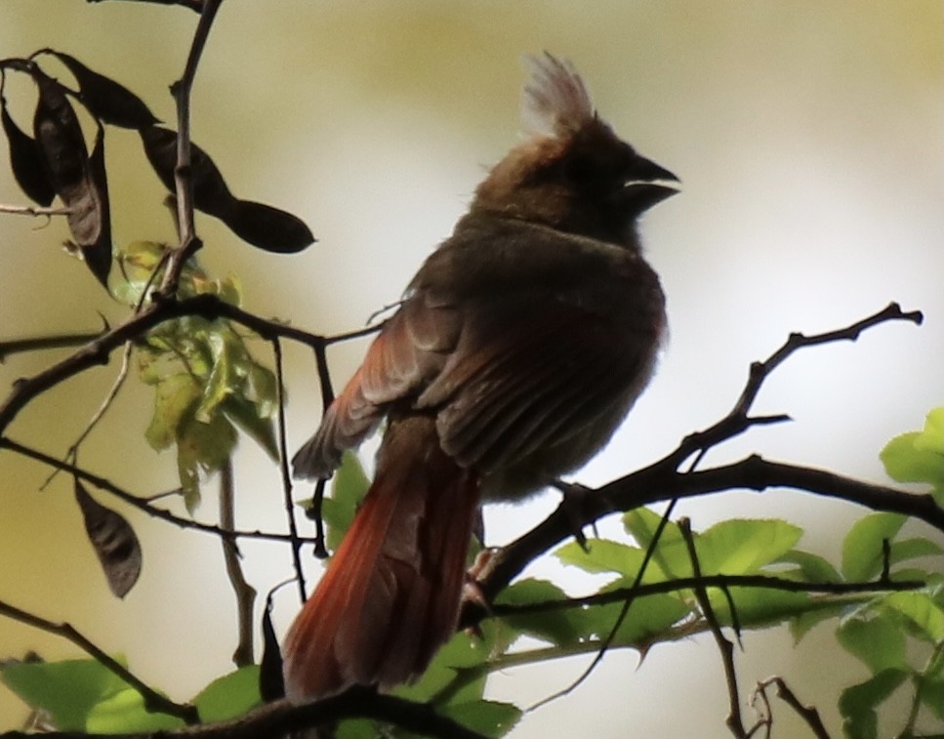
grip width for the female northern cardinal located at (483, 386) (meters) = 0.082
the dark seed pod located at (74, 174) measured width (meters) = 0.015
nearest to cam (the female northern cardinal located at (483, 386)|the bare branch located at (763, 373)) = bare branch
the dried seed pod located at (223, 200) overall length (meters) = 0.054
larger_object the thin twig located at (709, 583) vs the dark seed pod located at (74, 174) = thin twig
depth to the dark seed pod located at (74, 174) (meters) = 0.591
